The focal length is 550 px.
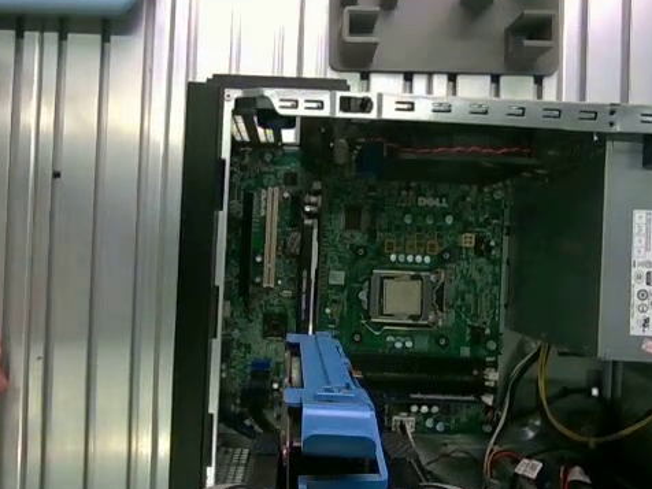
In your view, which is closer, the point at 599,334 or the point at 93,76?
the point at 599,334

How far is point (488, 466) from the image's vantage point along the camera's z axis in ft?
1.514

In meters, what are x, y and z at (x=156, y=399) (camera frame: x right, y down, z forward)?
(-0.154, 0.141, 0.484)

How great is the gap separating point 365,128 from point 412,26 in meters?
0.197

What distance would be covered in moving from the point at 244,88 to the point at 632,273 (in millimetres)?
269

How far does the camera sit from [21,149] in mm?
484

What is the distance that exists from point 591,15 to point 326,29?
0.802ft

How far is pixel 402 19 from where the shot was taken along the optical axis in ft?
1.631

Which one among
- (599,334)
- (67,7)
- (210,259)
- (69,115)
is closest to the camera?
(210,259)

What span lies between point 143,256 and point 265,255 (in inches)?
4.58

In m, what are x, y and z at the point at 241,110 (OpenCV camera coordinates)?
(-0.056, -0.088, 0.357)

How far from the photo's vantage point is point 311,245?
0.414 meters

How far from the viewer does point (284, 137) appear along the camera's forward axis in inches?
18.40

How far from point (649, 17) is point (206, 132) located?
1.454ft

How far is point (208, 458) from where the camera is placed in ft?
1.044

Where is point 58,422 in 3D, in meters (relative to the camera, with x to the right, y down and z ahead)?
(-0.246, 0.164, 0.479)

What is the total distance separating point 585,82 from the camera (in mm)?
511

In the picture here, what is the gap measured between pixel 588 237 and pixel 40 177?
45.5 centimetres

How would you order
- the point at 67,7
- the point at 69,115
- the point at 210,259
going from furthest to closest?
the point at 69,115, the point at 67,7, the point at 210,259

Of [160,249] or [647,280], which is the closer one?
[647,280]

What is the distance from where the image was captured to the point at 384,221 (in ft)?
1.581

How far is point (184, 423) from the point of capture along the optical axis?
0.312m

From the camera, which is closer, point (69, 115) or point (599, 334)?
point (599, 334)
